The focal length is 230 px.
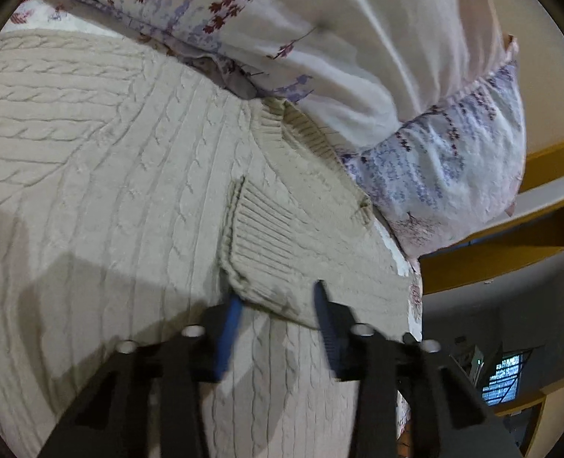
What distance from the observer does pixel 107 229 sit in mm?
78

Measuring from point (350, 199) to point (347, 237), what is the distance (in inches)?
2.24

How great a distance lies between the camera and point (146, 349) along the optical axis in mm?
68

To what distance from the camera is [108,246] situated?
0.076 metres

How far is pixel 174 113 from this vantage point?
0.383ft

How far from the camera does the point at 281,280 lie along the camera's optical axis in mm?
149

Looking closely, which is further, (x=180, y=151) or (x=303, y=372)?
(x=303, y=372)

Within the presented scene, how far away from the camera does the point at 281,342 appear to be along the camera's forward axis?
0.136 m

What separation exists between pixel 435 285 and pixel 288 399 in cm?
184.5

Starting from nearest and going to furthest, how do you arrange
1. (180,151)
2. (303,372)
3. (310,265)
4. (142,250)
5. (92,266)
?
(92,266)
(142,250)
(180,151)
(303,372)
(310,265)

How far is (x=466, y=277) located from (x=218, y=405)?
6.296 feet

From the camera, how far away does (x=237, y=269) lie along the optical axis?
12.4cm

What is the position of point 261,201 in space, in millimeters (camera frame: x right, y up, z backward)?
(-14, 19, -156)

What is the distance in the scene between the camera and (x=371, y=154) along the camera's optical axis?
0.973ft

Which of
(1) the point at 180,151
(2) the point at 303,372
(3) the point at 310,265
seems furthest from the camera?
(3) the point at 310,265

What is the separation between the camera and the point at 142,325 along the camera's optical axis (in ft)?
0.257

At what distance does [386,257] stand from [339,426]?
269mm

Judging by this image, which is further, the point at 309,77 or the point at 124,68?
the point at 309,77

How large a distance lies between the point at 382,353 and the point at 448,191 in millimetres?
364

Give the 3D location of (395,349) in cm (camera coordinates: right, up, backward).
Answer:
(4.0, -4.3, -6.6)

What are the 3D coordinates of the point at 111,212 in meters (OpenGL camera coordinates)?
(-0.074, 0.008, -0.080)

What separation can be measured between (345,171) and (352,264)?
11.1cm

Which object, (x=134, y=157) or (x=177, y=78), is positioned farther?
(x=177, y=78)
